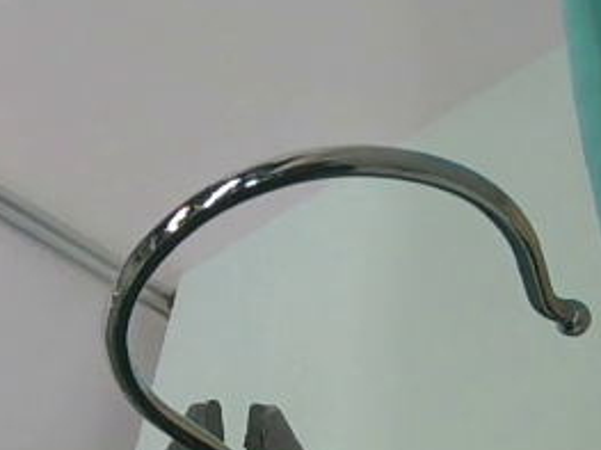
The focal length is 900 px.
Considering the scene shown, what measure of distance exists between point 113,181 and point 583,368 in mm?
630

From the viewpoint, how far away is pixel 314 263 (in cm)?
93.1

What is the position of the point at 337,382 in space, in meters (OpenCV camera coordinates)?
(0.032, 0.142, 0.795)

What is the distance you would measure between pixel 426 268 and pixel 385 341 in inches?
2.86

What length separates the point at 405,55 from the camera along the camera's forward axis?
858 millimetres

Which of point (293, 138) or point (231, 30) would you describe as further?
point (293, 138)

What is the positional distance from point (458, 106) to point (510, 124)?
0.301ft

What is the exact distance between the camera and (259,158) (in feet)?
3.248

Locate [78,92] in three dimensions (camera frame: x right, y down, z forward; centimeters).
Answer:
(-23.5, -13.8, 95.3)

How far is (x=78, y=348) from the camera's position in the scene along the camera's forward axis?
1108 mm

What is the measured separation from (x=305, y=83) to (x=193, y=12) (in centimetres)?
12.8

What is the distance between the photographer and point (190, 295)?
111.9 cm

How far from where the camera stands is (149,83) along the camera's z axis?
0.927 meters

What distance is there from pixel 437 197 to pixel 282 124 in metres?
0.202

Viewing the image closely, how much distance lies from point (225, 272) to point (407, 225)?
31.0 cm

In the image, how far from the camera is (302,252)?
3.150 feet

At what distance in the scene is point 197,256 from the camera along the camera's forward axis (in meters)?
1.144

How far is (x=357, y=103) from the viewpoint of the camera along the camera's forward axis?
0.911 m

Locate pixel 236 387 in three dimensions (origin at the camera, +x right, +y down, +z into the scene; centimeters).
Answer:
(-6.7, 17.0, 92.0)
